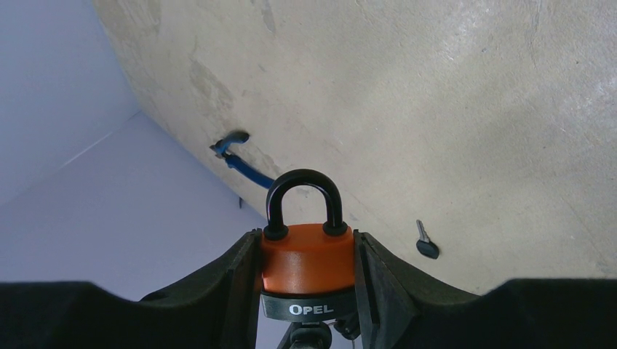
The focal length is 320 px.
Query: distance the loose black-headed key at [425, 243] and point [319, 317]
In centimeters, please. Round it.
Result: 25 cm
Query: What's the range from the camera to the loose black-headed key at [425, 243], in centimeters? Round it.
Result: 36 cm
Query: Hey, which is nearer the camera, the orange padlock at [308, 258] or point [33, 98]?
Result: The orange padlock at [308, 258]
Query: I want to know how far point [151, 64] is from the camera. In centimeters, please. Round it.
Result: 51 cm
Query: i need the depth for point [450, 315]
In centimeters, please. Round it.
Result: 5 cm
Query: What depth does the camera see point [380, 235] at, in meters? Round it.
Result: 0.43 m
